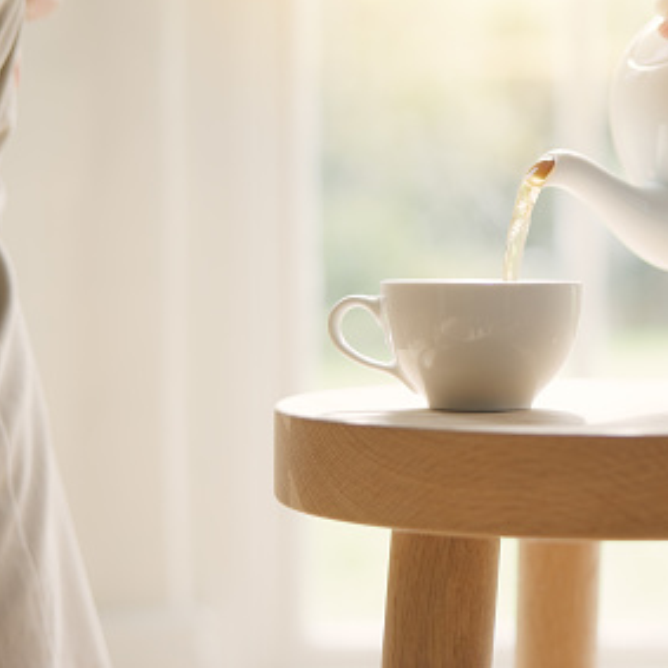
The maximum extent of the white ceramic teacup located at (470, 338) is roughly 0.113m.
The distance between the camera and the round wooden tabletop located at (614, 466) comes out to 0.886m.
Lengthwise, the teacup handle located at (345, 343) comes in at around 0.055m.
The teapot spout located at (645, 215) is at a depth of 1.013m.
The span of the teacup handle located at (345, 343) from edge to edge is 0.027m.
From the viewpoint of this photo, the teacup handle located at (345, 343) is 1.030m away.
